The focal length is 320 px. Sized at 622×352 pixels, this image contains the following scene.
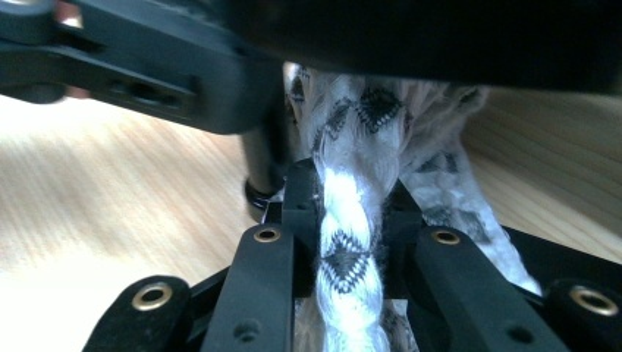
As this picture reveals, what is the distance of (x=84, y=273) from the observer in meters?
0.117

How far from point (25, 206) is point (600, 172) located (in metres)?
0.250

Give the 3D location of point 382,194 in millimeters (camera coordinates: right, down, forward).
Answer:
(17, 4, 75)

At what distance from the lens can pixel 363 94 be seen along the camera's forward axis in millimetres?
74

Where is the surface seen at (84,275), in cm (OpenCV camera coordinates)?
(-8.3, 3.7, 11.6)

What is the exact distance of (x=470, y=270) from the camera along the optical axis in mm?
61

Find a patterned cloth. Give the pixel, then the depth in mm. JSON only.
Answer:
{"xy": [355, 184], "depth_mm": 73}

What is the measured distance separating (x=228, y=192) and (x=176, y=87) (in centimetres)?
7.8

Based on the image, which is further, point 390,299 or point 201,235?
point 201,235

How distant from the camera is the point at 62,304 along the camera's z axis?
0.110 m

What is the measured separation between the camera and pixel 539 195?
134 mm

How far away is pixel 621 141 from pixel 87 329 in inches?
9.35

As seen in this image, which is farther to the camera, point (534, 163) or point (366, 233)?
point (534, 163)

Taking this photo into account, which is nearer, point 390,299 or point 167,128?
point 390,299

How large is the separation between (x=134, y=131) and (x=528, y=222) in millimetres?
184

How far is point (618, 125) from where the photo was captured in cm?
15.8

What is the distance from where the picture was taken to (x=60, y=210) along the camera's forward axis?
13.2cm

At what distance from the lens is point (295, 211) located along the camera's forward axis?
0.074 metres
